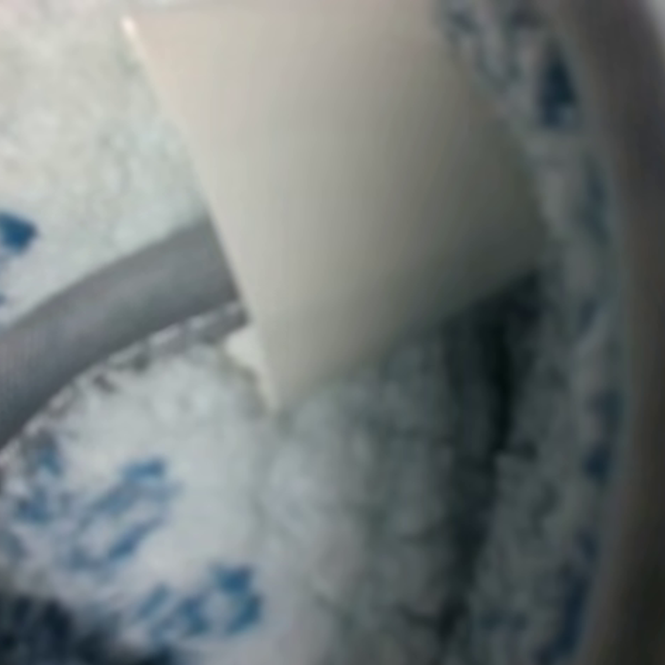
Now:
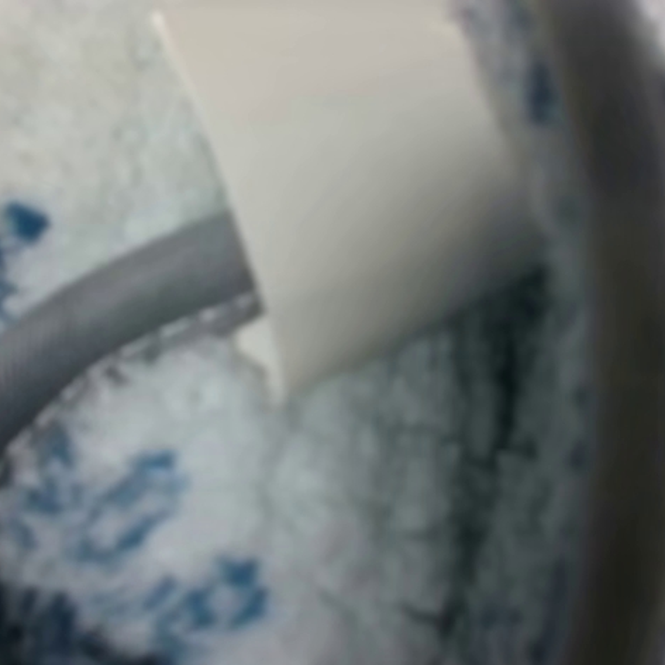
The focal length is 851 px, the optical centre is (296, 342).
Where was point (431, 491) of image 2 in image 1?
moved
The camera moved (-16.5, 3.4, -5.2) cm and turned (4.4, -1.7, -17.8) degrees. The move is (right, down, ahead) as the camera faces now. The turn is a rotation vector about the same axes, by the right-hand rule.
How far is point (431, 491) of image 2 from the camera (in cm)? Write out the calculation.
In image 1: it moved, so can't triangulate
Depth ~ 8.7 cm
